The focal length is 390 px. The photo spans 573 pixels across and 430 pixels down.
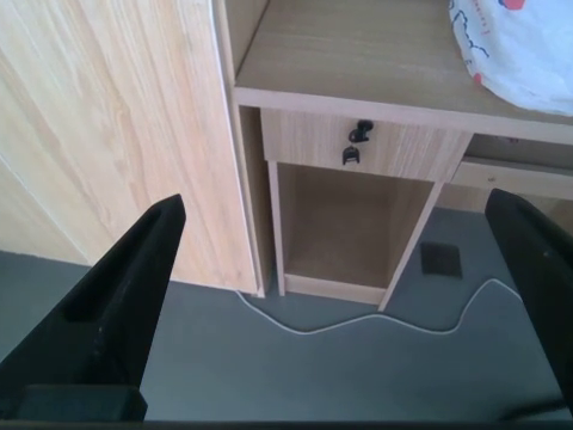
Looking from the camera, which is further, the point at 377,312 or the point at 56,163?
the point at 377,312

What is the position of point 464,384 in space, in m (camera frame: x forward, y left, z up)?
(1.005, -0.461, -0.436)

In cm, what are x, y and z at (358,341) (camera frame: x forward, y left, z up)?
(106.7, -19.6, -34.2)

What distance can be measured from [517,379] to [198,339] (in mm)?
844

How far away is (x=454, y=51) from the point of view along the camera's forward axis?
57.5 centimetres

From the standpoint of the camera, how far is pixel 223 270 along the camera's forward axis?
3.192 ft

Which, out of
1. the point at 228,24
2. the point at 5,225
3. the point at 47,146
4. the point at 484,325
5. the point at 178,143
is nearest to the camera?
the point at 228,24

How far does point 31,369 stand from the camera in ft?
0.24

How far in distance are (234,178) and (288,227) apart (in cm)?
30.2

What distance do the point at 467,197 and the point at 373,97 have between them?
2.811ft

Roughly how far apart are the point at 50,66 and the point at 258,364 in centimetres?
80.2

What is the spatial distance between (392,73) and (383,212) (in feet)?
2.09

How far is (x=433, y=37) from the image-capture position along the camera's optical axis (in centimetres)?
59.7

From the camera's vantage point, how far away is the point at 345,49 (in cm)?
57.8

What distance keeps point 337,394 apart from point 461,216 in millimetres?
695

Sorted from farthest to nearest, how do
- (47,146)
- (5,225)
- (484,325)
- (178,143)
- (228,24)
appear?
(484,325)
(5,225)
(47,146)
(178,143)
(228,24)

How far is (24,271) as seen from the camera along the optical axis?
121.2 cm

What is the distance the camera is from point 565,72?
0.45 metres

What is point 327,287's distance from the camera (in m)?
1.06

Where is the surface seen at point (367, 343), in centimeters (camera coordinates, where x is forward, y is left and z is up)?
(106.4, -21.9, -34.8)

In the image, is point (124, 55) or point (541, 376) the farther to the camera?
point (541, 376)

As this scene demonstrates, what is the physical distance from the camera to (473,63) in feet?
1.72

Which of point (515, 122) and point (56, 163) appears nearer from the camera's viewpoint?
point (515, 122)
